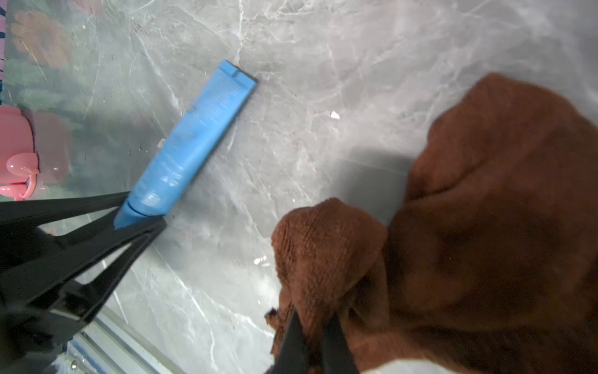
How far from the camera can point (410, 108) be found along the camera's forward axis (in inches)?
4.70

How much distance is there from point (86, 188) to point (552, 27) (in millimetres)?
440

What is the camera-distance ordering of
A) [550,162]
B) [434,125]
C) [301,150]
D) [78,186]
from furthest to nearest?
[78,186], [301,150], [434,125], [550,162]

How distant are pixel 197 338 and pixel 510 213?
0.793 ft

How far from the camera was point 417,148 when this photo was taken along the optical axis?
11.8 centimetres

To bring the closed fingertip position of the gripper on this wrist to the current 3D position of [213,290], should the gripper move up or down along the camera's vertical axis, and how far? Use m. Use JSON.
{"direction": "down", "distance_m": 0.036}

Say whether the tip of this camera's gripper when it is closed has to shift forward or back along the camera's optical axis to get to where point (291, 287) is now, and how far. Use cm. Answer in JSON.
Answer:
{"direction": "back", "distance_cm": 2.2}

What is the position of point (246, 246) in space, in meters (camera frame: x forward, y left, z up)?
(0.166, 0.047, -0.047)

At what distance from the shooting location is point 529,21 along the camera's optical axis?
0.10 m

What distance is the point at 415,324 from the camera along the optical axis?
0.334 ft

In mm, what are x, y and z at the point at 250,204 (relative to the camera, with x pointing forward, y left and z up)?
(165, 43, -16)

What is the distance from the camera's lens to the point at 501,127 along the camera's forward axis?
3.63 inches

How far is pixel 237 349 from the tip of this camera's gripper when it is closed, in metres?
0.12

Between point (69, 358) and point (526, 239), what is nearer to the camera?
point (526, 239)

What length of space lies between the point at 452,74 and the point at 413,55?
0.076 ft

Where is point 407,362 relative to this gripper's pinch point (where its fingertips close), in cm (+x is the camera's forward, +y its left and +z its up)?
(2.5, -5.7, -4.6)

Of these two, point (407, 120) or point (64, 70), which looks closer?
point (407, 120)

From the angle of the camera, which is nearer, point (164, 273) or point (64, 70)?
point (164, 273)

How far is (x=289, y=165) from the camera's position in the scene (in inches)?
5.91

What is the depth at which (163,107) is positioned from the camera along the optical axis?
0.21 meters

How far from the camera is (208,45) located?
0.18 metres

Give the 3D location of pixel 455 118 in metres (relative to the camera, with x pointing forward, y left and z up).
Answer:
(0.103, -0.074, 0.030)

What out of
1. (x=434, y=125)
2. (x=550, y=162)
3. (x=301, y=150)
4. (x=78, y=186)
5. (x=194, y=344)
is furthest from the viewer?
(x=78, y=186)

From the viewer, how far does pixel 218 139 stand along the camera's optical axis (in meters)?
0.18

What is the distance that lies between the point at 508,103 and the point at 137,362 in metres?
0.36

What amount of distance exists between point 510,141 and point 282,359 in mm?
117

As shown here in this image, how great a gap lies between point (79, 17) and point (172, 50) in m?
0.20
